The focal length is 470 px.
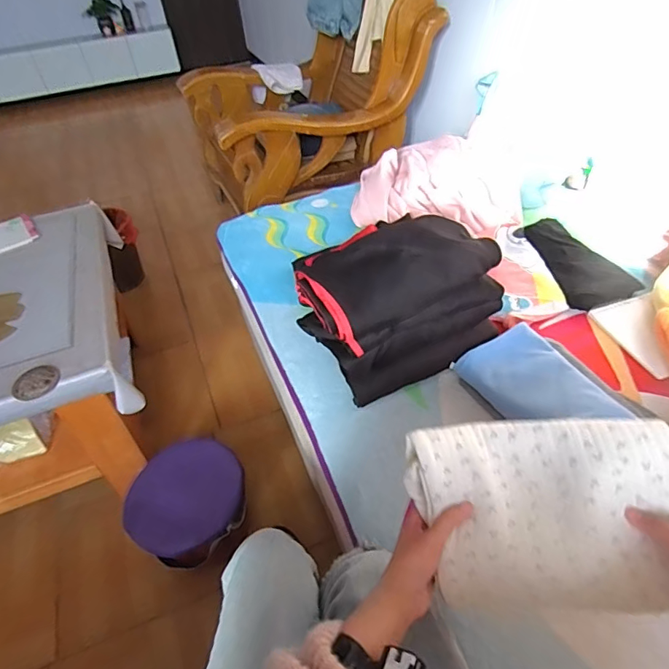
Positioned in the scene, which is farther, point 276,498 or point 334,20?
point 334,20

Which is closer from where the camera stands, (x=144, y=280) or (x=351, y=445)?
(x=351, y=445)

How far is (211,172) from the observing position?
2.28 m

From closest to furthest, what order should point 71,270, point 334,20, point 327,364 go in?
point 327,364
point 71,270
point 334,20

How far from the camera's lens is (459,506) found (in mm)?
489

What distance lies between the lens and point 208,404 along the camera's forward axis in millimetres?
1383

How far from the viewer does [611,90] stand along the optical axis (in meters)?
1.20

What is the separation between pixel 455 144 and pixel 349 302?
2.253 ft

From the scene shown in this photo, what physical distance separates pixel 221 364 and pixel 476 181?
91.4 cm

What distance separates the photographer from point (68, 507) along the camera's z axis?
45.14 inches

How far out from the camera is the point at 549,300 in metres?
0.91

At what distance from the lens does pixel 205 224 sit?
2171 mm

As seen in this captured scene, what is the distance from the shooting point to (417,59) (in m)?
1.55

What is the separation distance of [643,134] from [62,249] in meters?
1.46

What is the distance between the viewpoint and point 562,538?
0.45m

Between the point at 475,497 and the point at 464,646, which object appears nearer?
the point at 475,497

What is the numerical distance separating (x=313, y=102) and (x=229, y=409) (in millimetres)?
1455

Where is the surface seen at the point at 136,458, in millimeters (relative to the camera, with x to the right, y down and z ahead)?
(-474, 296, 1135)

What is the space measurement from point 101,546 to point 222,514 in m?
0.33

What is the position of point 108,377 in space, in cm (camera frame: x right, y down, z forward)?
(-41.9, 8.1, 88.0)

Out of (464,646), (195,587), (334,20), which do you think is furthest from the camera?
(334,20)

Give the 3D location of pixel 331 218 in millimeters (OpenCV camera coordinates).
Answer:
(-9, -302, 1229)

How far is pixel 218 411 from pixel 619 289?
104.3 centimetres
